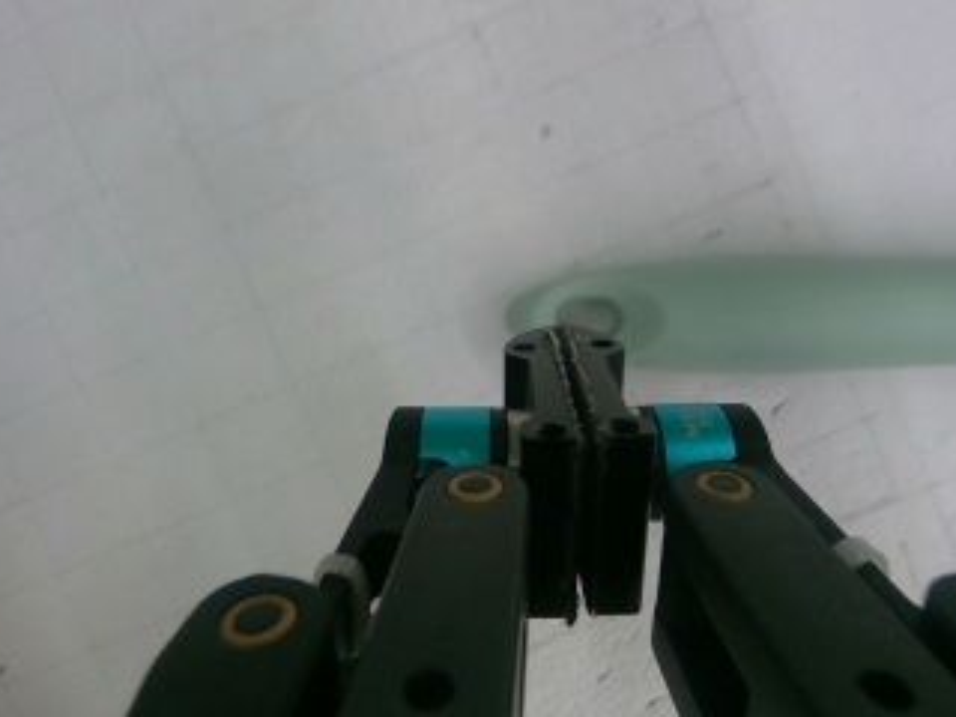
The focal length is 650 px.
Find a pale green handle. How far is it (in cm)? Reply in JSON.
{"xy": [733, 312], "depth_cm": 14.6}
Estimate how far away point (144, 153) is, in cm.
14.8
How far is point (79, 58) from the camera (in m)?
0.147
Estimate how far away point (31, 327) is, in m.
0.150
